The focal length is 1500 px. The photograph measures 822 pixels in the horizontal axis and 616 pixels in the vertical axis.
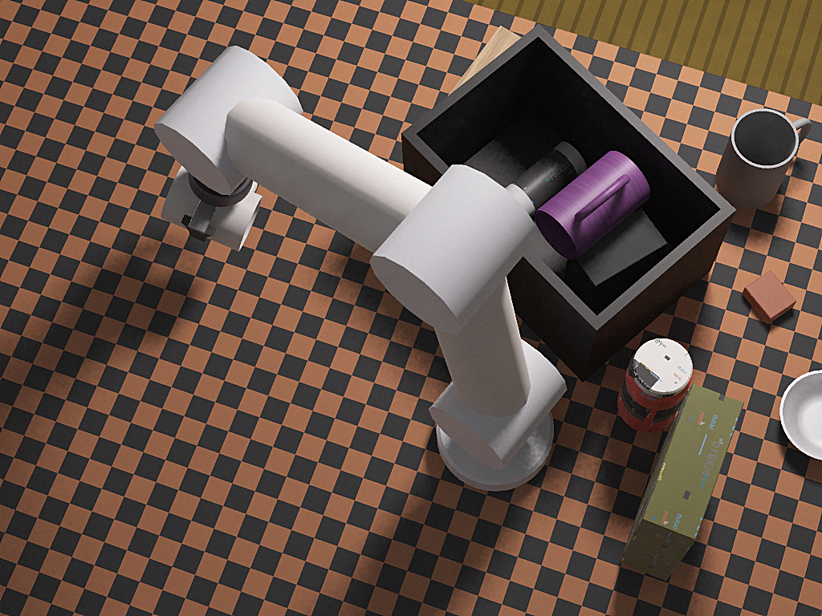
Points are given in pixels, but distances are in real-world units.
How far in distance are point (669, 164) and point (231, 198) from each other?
46.1cm

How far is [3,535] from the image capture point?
5.352 feet

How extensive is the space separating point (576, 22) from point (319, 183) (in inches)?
64.99

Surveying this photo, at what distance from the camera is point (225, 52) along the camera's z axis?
143.0 centimetres

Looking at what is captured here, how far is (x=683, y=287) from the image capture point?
5.505 ft

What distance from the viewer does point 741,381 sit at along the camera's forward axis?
167.2 centimetres

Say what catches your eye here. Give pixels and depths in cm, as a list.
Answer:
- box (616,261): 162.1 cm
- mug (762,147): 174.8 cm

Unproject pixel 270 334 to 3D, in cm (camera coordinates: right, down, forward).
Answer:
(-16.0, 3.0, 170.6)

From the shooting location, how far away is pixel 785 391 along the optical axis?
1.640m

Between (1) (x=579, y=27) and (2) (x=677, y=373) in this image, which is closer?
(2) (x=677, y=373)

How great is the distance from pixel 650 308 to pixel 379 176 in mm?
465

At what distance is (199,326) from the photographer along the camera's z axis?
171.2 centimetres

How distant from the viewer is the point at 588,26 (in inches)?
112.20

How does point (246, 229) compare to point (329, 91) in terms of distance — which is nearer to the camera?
point (246, 229)

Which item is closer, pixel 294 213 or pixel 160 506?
pixel 160 506

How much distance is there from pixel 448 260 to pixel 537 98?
23.62 inches

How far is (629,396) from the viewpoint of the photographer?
1582 mm

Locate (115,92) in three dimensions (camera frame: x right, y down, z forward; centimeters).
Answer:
(-35.8, -26.1, 182.1)
